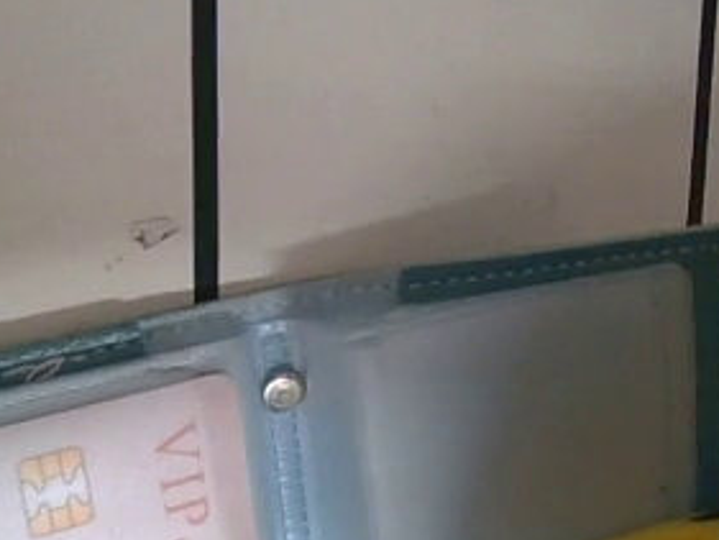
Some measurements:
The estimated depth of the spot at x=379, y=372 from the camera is 144 mm.
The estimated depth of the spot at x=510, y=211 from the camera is 175 mm.
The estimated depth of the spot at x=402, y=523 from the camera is 147 mm.
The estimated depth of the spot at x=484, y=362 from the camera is 149 mm.
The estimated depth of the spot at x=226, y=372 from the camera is 147 mm.
